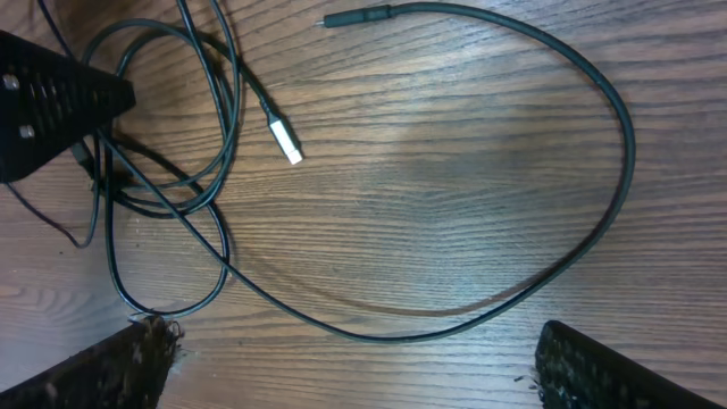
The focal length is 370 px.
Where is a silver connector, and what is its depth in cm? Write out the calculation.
Pixel: (278, 130)
Endpoints: (275, 122), (297, 161)
Size in the image = √((297 − 275)² + (161 − 122)²) = 45 px
Actual size ≈ 2.7 cm
Distance from the camera = focal length × actual size ÷ size in the image = 370 × 2.7 ÷ 45 = 22.2 cm
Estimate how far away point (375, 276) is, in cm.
24.5
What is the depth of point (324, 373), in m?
0.29
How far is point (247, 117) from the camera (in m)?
0.24
